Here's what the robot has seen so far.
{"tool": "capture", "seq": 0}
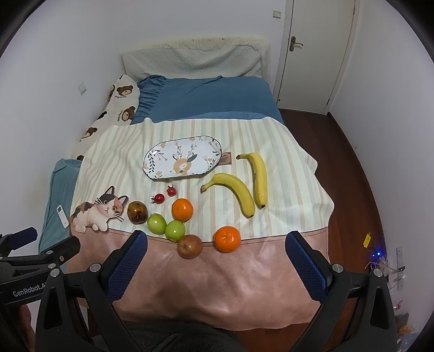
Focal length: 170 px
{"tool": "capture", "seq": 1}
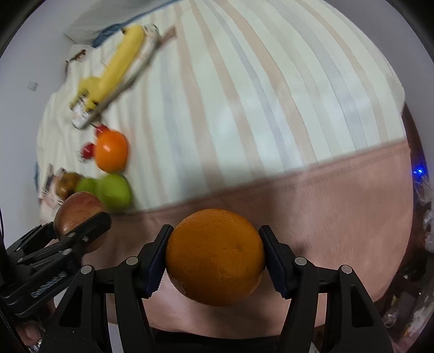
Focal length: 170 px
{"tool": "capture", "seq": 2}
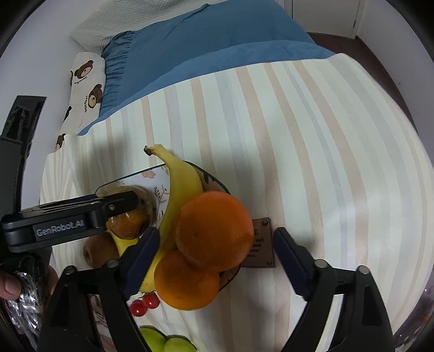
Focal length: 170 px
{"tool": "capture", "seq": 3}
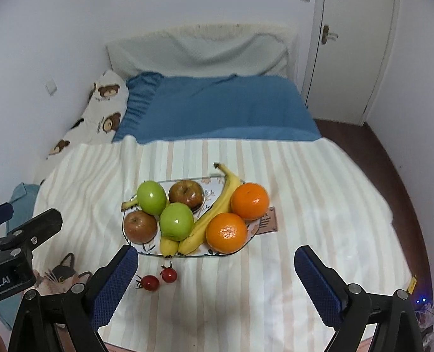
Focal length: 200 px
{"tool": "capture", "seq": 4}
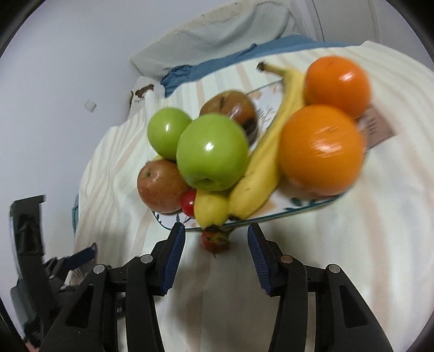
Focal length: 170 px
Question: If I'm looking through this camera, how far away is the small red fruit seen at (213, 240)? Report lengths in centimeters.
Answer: The distance from the camera to the small red fruit seen at (213, 240) is 13.0 cm.

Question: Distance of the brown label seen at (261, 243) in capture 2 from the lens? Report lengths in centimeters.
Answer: The distance from the camera to the brown label seen at (261, 243) in capture 2 is 13.5 cm.

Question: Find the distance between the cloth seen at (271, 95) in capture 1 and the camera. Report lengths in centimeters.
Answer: The distance from the camera to the cloth seen at (271, 95) in capture 1 is 16.5 cm.

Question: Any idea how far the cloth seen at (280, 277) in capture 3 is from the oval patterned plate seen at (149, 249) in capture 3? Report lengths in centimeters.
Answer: Between the cloth seen at (280, 277) in capture 3 and the oval patterned plate seen at (149, 249) in capture 3, the distance is 22.7 cm.

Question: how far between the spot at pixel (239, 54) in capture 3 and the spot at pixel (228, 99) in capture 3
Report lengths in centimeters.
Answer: The spot at pixel (239, 54) in capture 3 and the spot at pixel (228, 99) in capture 3 are 48.7 cm apart.

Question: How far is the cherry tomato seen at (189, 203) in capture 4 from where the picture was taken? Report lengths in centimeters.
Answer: The distance between the lens and the cherry tomato seen at (189, 203) in capture 4 is 15.5 cm.

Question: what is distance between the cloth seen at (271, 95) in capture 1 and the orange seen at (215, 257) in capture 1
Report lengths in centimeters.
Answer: distance from the cloth seen at (271, 95) in capture 1 to the orange seen at (215, 257) in capture 1 is roughly 17.4 cm

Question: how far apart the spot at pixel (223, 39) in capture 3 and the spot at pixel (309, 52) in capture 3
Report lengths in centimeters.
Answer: The straight-line distance between the spot at pixel (223, 39) in capture 3 and the spot at pixel (309, 52) in capture 3 is 69.6 cm.

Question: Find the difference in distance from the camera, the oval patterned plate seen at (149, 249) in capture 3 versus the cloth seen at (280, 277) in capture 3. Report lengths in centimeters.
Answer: Behind the cloth seen at (280, 277) in capture 3, at a greater camera distance, sits the oval patterned plate seen at (149, 249) in capture 3, by 7.2 cm.

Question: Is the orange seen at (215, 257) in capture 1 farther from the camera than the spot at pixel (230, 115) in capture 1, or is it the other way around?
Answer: Out of the orange seen at (215, 257) in capture 1 and the spot at pixel (230, 115) in capture 1, the one further from the camera is the spot at pixel (230, 115) in capture 1.

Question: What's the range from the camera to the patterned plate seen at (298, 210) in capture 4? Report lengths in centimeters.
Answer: The camera depth at the patterned plate seen at (298, 210) in capture 4 is 10.9 cm.

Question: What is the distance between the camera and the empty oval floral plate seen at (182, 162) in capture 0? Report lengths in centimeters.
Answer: The camera sees the empty oval floral plate seen at (182, 162) in capture 0 at a depth of 54.0 cm.

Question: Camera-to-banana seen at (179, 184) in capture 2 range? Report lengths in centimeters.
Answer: The photo places the banana seen at (179, 184) in capture 2 at a depth of 13.7 cm.

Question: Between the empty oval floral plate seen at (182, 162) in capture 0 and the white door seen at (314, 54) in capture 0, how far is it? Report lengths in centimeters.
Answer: The actual distance between the white door seen at (314, 54) in capture 0 and the empty oval floral plate seen at (182, 162) in capture 0 is close to 183.7 cm.

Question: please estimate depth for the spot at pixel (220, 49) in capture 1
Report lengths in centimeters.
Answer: Along the camera's viewing axis, the spot at pixel (220, 49) in capture 1 is 17.3 cm out.

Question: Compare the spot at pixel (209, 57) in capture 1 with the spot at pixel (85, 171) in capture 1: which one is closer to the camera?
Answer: Looking at the spot at pixel (209, 57) in capture 1 and the spot at pixel (85, 171) in capture 1, what sits nearer the lens is the spot at pixel (209, 57) in capture 1.

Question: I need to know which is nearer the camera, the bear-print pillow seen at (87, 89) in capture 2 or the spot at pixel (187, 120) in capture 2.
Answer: Weighing the bear-print pillow seen at (87, 89) in capture 2 against the spot at pixel (187, 120) in capture 2 for camera distance, the nearer is the spot at pixel (187, 120) in capture 2.

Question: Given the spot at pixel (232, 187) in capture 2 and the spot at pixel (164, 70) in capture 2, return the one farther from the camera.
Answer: Comparing how far the spot at pixel (232, 187) in capture 2 and the spot at pixel (164, 70) in capture 2 are from the camera, the farther is the spot at pixel (164, 70) in capture 2.

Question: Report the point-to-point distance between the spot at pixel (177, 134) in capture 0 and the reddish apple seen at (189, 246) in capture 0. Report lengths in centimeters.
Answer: The 3D distance between the spot at pixel (177, 134) in capture 0 and the reddish apple seen at (189, 246) in capture 0 comes to 39.8 cm.

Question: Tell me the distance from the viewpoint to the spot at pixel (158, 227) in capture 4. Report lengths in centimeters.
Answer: Seen from the camera, the spot at pixel (158, 227) in capture 4 lies at a depth of 18.1 cm.

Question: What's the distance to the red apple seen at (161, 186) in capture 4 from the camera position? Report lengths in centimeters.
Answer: The z-distance from the camera to the red apple seen at (161, 186) in capture 4 is 15.3 cm.

